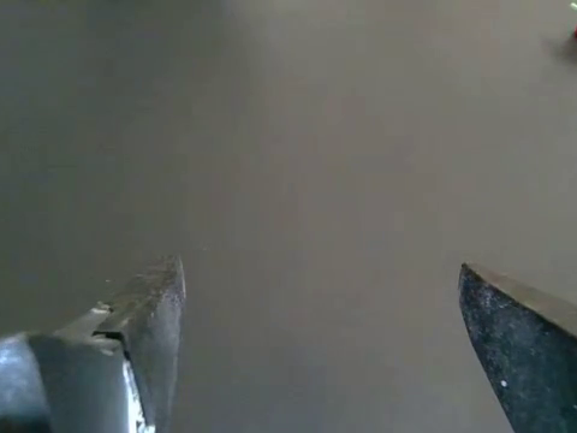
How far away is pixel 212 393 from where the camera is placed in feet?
0.77

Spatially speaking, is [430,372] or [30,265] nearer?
[430,372]

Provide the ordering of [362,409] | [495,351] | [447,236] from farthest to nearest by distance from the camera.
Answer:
[447,236] → [362,409] → [495,351]

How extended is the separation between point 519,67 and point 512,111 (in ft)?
0.15

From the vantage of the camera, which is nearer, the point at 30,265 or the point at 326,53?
the point at 30,265

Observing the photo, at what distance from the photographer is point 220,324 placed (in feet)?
0.81

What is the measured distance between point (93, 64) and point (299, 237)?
0.753 ft

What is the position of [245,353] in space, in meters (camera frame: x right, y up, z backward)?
(-0.026, -0.084, -0.241)

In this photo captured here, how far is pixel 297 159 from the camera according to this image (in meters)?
0.29

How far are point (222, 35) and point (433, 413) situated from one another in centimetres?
32.5

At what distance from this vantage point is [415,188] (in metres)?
0.28

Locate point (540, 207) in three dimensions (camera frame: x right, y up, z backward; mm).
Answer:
(179, 6, -268)

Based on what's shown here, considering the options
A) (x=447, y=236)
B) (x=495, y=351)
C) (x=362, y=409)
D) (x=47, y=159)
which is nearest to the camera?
(x=495, y=351)

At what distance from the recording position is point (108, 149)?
29.8 centimetres

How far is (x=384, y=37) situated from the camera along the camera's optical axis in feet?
1.08

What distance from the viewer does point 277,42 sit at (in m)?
0.33

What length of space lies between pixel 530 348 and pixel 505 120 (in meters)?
0.27

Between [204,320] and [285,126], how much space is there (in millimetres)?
152

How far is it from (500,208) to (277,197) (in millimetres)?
159

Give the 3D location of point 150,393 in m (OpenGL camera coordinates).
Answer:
(-0.026, -0.034, -0.075)

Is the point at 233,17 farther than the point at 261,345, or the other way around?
the point at 233,17

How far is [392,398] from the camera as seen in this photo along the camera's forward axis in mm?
228

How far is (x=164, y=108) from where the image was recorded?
1.016 ft
